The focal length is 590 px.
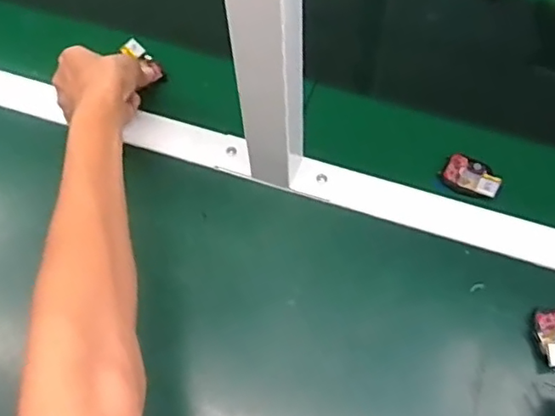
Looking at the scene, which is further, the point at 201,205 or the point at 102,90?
the point at 201,205

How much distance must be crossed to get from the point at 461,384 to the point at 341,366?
0.102m

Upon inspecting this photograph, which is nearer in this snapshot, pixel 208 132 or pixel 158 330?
pixel 158 330

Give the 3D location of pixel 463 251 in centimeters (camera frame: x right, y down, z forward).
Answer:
(16.6, 3.9, 52.3)

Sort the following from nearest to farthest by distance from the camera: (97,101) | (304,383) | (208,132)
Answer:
1. (97,101)
2. (304,383)
3. (208,132)

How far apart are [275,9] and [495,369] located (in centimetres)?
34.2

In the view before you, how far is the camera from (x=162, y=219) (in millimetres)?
562

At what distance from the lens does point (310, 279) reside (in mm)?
532

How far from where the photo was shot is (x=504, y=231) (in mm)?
525

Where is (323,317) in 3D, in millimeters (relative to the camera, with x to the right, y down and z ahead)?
(41, 98, 526)

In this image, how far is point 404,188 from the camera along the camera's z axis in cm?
54.9

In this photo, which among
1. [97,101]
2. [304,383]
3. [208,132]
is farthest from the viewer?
[208,132]

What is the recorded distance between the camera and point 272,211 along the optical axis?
54.6 cm

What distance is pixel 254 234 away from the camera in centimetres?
54.5

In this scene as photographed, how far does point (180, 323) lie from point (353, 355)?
0.157m

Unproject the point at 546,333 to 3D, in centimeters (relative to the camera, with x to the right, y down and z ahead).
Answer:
(22.0, 10.2, 47.8)

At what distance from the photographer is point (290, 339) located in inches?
20.73

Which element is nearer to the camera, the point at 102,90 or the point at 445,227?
the point at 102,90

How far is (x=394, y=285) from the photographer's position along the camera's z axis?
52.1 centimetres

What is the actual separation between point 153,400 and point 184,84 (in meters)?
0.326

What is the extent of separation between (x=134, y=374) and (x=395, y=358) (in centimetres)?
23.7

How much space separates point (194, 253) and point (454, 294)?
237 mm

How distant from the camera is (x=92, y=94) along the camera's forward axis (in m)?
0.479
